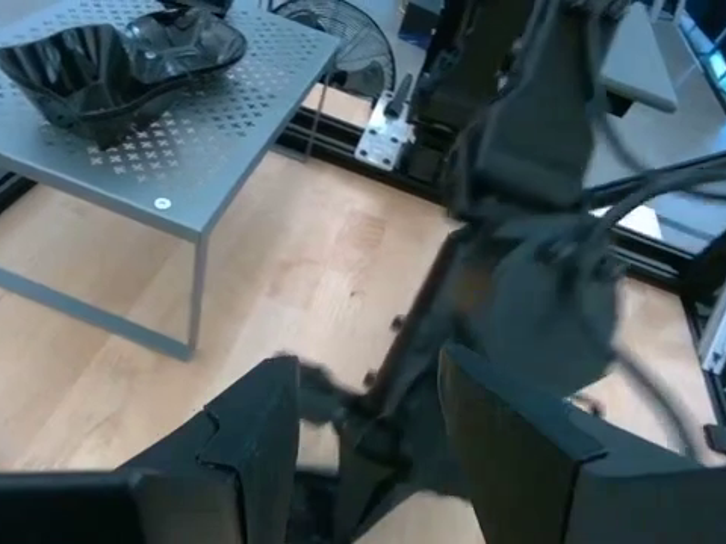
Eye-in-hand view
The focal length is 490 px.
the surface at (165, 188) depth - 11.5 in
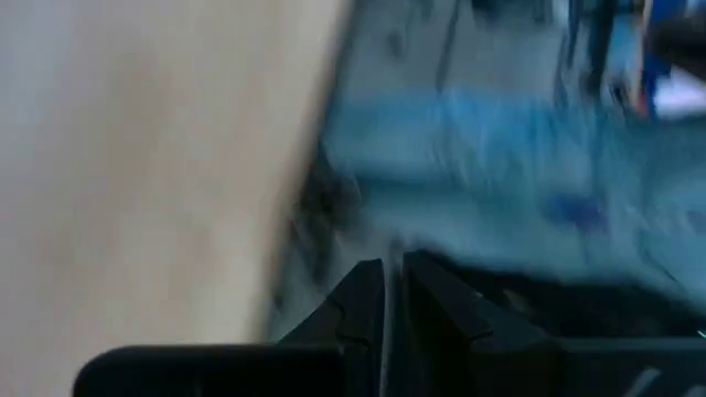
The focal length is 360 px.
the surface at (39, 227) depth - 5.6 in
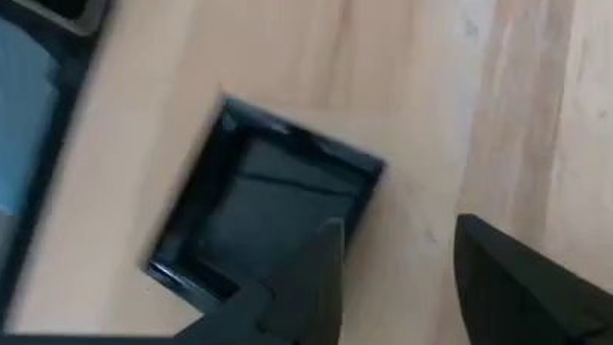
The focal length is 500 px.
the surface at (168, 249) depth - 6.8 in
